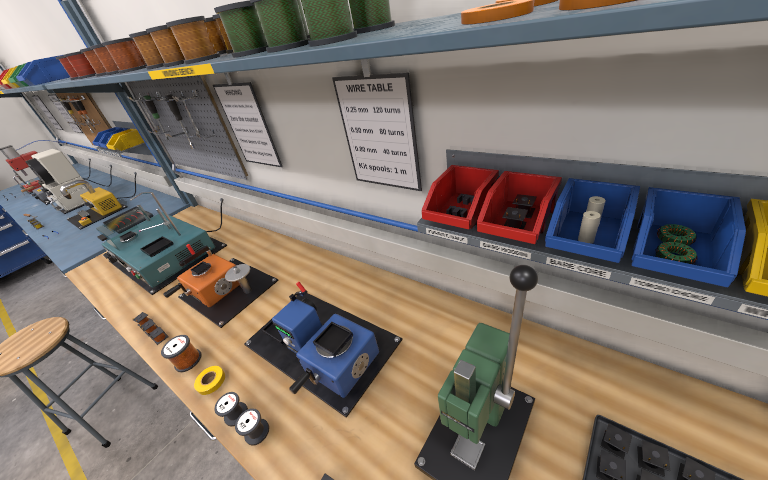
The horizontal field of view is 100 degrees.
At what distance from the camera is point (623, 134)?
0.565 meters

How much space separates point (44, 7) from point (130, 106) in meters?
0.657

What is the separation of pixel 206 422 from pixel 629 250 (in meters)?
1.044

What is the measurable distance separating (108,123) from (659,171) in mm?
2828

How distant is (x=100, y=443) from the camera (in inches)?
69.72

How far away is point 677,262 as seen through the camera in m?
0.480

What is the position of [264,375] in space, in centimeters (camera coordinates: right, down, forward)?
(-34.4, 39.0, 93.3)

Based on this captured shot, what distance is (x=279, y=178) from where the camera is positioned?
4.258 ft

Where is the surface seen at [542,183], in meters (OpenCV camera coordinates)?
(0.332, -0.118, 0.679)

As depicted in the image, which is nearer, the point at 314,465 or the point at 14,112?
the point at 314,465

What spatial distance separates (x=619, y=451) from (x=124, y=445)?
2.264 meters

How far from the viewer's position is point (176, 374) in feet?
3.244

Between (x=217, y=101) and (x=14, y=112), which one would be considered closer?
(x=217, y=101)

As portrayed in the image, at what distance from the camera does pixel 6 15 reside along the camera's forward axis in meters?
2.081

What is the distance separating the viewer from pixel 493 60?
0.616 metres

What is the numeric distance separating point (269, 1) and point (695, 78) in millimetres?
658

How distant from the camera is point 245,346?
1031 mm

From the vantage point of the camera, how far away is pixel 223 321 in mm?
1127

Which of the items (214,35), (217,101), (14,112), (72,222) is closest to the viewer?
(214,35)

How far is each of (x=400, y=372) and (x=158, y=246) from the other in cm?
120.9

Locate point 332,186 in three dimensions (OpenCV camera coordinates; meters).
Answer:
(-0.179, -0.186, 1.127)

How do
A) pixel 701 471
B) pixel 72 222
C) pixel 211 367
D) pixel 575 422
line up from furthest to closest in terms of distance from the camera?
pixel 72 222, pixel 211 367, pixel 575 422, pixel 701 471

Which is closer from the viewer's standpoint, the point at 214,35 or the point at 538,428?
the point at 538,428
